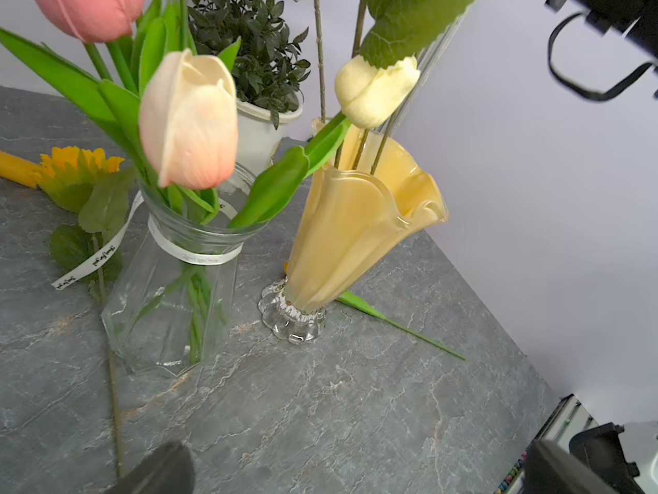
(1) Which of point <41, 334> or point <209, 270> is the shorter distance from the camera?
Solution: Point <209, 270>
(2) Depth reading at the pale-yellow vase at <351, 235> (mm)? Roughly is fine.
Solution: 320 millimeters
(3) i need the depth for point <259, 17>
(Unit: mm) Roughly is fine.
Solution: 470 millimeters
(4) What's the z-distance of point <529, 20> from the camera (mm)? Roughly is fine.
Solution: 692 millimeters
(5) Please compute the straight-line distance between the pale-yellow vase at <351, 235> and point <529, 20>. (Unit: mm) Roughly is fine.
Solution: 675 millimeters
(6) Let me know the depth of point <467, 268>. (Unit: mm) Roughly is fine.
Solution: 800 millimeters
